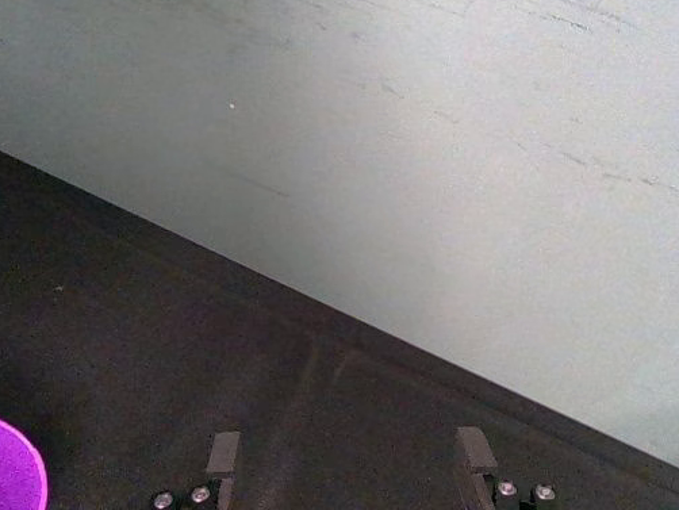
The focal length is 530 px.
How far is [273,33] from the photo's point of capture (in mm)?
654

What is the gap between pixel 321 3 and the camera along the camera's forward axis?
627 mm

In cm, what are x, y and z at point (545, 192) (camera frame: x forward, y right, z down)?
(63.8, 24.2, -7.3)

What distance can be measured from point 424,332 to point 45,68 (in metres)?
0.68

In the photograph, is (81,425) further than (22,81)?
No

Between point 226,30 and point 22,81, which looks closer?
point 226,30

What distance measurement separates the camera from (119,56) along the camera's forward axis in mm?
722

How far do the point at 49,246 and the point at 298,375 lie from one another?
20.0 centimetres

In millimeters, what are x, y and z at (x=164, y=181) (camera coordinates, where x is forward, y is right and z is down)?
(777, -260, -109)

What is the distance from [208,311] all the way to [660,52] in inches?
20.58

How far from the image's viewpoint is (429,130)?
647 millimetres

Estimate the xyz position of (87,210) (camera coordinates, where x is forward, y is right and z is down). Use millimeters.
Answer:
(424, -206, -37)

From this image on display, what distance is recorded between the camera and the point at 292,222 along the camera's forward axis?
2.434ft

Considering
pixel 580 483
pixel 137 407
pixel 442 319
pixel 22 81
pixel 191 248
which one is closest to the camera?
pixel 137 407

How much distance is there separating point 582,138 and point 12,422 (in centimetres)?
59.7

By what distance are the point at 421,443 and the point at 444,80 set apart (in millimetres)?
437

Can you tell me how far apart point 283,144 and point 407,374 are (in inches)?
16.26

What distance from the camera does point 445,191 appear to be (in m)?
0.67

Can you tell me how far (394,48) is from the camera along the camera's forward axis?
624 millimetres

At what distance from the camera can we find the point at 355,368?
1.217ft

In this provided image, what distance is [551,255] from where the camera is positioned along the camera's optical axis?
0.66 metres

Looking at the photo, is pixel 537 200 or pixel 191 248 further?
pixel 537 200

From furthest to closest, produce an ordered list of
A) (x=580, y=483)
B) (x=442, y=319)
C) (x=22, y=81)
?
(x=22, y=81) → (x=442, y=319) → (x=580, y=483)
